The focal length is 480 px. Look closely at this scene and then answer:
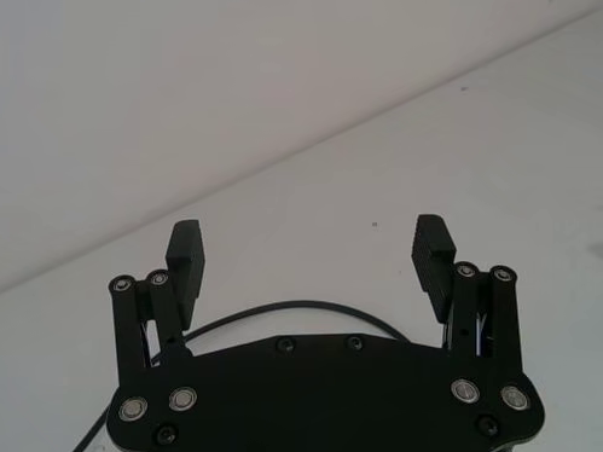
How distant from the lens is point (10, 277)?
0.478 metres

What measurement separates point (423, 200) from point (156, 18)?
12.06 inches

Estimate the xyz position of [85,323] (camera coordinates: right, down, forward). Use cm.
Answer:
(-20.2, 9.1, 44.3)

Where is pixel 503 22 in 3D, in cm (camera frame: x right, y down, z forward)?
(29.1, -29.3, 67.3)

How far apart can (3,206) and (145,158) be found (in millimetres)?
137

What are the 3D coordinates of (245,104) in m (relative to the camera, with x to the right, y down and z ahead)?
(-0.060, -0.132, 0.512)

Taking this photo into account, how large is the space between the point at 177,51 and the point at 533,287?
1.222 ft

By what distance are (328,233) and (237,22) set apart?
0.761ft

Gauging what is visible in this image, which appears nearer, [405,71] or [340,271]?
[340,271]

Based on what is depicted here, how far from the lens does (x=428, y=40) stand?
0.629 metres

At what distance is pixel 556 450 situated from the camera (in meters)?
0.266

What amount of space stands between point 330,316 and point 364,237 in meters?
0.096

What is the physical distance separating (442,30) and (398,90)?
9.9 centimetres

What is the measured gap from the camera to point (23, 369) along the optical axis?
0.405m

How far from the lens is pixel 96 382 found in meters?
0.386

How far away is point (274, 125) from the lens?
21.44 inches

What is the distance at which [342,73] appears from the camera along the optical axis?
57.6cm

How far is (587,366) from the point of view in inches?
11.80

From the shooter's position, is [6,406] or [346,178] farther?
[346,178]

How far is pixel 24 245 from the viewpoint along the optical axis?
46.8 cm

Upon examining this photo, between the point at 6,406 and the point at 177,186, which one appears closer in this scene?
the point at 6,406
